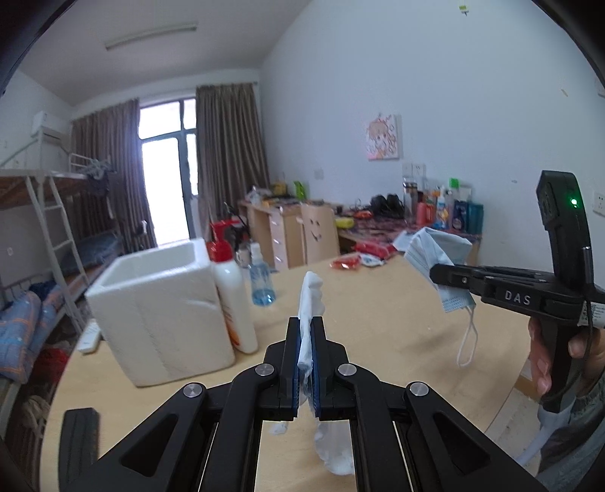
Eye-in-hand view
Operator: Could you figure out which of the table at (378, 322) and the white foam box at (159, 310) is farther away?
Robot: The table
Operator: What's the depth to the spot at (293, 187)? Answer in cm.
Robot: Approx. 277.0 cm
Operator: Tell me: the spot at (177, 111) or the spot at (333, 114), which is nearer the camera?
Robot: The spot at (333, 114)
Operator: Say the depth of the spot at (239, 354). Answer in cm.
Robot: Approx. 33.4 cm
